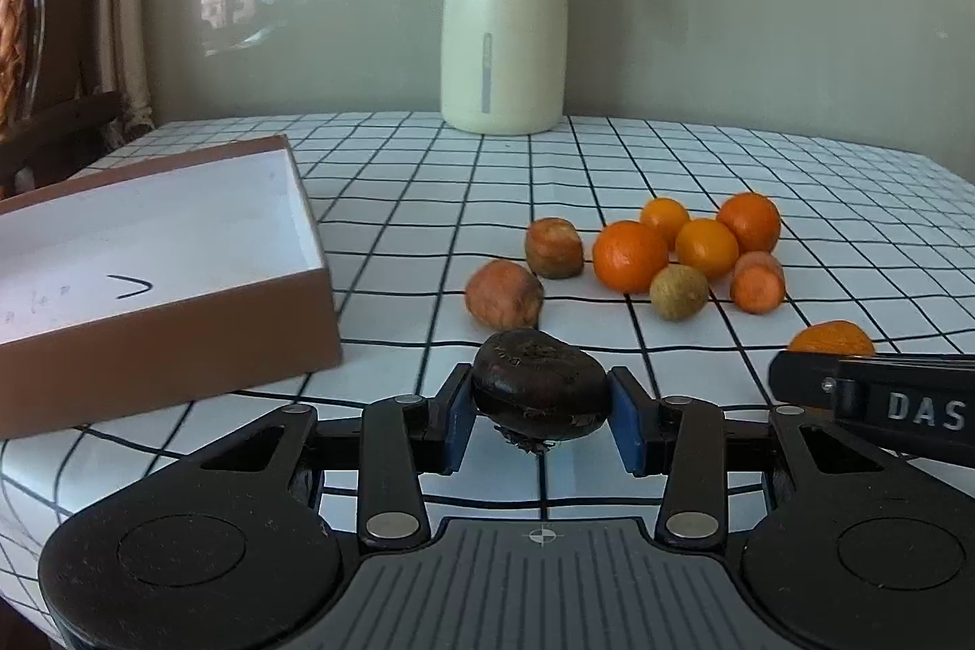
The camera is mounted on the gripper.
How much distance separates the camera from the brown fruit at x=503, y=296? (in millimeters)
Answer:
214 mm or so.
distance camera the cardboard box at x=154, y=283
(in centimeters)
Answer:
Its depth is about 23 cm.
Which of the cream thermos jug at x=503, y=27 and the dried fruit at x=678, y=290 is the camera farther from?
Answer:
The cream thermos jug is the more distant one.
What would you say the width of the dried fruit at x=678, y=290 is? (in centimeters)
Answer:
I'd say 3 cm.
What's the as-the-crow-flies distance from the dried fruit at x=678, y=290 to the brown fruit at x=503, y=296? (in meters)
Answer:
~0.08 m
